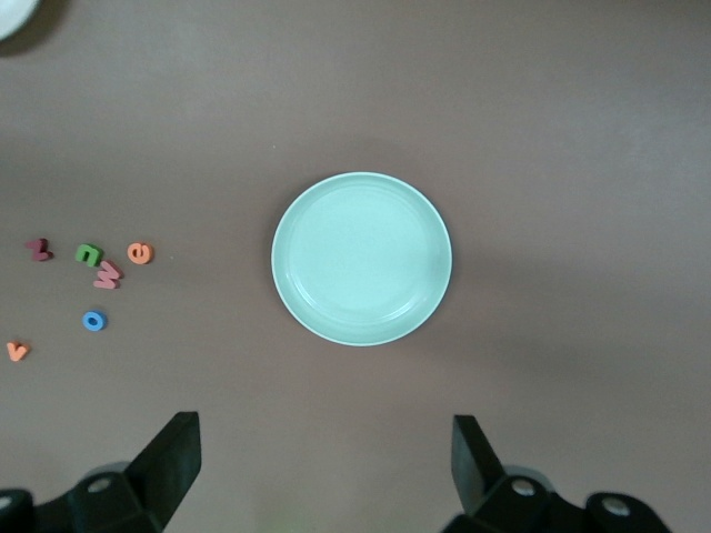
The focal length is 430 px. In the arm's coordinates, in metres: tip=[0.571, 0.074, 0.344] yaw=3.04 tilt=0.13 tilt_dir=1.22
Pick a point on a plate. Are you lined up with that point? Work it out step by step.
Plate: pixel (361, 249)
Spot straight below the gripper: (355, 249)
Gap right in the picture ≈ 0.007 m
Gap up in the picture ≈ 0.001 m
Picture right, in the arm's axes = (cos(yaw), sin(yaw)) = (cos(3.04), sin(3.04)) = (-0.995, 0.101)
Picture up, in the arm's axes = (-sin(yaw), cos(yaw)) = (-0.101, -0.995)
Move = gap right · picture right + gap up · picture up = 0.007 · (-0.995, 0.101) + 0.001 · (-0.101, -0.995) = (-0.007, 0.000) m
New position = tip + move = (0.571, 0.074) + (-0.007, 0.000) = (0.564, 0.074) m
Distance to move = √((-0.007)² + 0.000²) = 0.007 m
Lined up (within 0.02 m)? 0.007 < 0.02, so yes
